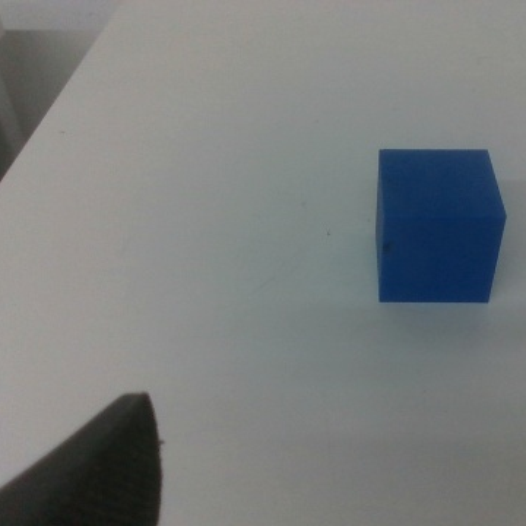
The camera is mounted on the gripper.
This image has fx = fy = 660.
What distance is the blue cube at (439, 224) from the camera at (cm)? 25.7 centimeters
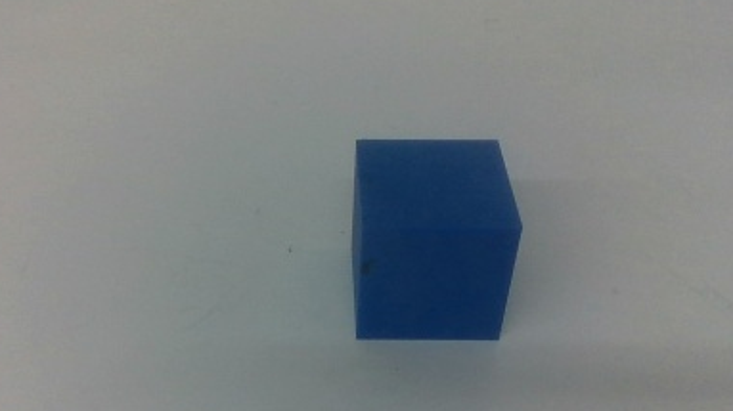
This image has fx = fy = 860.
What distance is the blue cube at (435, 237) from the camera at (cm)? 25.7 centimeters
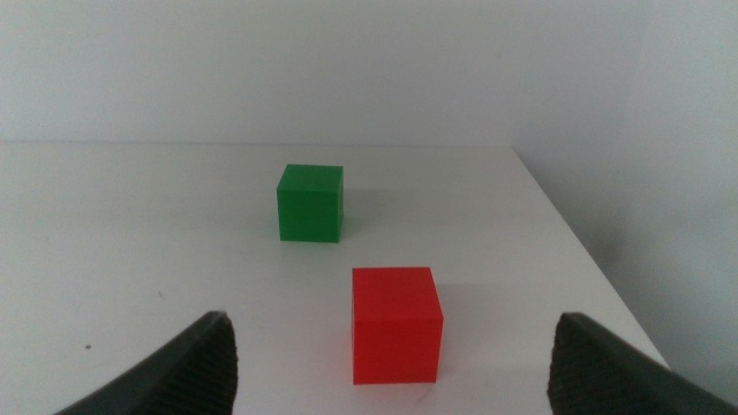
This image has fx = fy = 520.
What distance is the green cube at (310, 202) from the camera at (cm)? 42.8 centimeters
